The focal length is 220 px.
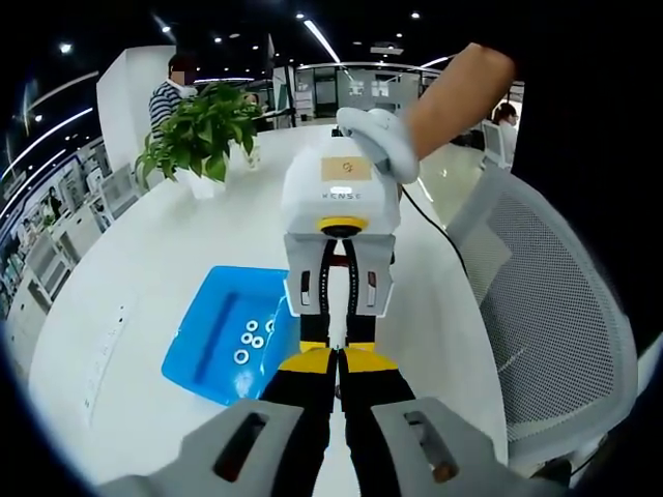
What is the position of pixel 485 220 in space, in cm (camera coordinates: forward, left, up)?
(32.3, -26.4, 5.3)

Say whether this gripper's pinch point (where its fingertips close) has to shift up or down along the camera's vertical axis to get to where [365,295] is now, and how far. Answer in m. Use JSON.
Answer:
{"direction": "up", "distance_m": 0.024}

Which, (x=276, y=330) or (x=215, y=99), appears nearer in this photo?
(x=276, y=330)

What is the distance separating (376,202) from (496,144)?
222.2 centimetres

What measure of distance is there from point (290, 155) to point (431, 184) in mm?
2257

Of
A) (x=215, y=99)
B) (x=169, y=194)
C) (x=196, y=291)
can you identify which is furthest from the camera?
(x=169, y=194)

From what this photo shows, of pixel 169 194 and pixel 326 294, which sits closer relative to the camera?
pixel 326 294

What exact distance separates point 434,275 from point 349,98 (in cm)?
634.7

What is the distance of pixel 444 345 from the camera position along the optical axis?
0.727 feet

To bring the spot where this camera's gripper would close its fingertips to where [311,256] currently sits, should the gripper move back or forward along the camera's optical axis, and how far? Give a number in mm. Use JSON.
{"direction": "forward", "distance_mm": 51}

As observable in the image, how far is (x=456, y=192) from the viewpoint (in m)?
2.39

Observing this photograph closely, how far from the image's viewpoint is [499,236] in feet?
0.94

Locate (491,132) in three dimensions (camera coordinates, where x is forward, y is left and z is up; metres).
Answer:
(1.477, -1.481, 1.124)

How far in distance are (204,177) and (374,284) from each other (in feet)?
1.96

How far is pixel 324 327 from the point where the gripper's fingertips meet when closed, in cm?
4.8

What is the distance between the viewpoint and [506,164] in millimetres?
1446

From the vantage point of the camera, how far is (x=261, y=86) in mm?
4339

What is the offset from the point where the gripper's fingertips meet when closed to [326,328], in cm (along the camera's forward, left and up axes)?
(4.9, 1.1, -0.4)

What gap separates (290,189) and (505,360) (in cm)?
32.0

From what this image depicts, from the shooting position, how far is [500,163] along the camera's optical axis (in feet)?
4.92

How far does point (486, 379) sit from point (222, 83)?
0.81 meters

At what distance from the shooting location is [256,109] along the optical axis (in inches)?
19.80

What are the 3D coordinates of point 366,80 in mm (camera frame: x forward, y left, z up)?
(4630, -810, 4617)

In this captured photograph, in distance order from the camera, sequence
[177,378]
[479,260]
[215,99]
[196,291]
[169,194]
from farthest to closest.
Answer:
1. [169,194]
2. [215,99]
3. [479,260]
4. [196,291]
5. [177,378]

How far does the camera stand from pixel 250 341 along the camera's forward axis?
23.5cm

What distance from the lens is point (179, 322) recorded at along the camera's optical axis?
0.828 feet

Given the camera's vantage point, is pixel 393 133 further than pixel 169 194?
No
